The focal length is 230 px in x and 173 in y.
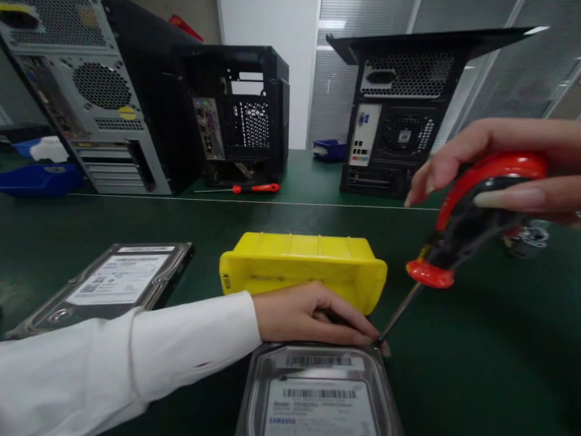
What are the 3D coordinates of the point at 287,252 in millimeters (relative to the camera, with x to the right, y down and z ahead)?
(-2, 41, 217)

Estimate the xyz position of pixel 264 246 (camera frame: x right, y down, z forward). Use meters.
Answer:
(-0.024, 0.035, 0.225)

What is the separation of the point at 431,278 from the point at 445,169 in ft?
0.281

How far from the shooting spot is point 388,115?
413 mm

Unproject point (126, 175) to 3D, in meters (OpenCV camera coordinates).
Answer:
(-0.347, -0.120, 0.499)

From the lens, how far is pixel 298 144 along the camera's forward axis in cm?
288.4

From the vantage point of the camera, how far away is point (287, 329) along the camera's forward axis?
0.184 meters

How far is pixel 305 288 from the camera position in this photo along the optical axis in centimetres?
20.8

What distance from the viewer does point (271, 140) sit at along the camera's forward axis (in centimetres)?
48.6

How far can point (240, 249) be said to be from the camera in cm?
22.2

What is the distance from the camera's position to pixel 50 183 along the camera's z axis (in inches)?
19.98

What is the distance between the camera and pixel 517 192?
87mm

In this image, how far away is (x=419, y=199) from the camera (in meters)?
0.131
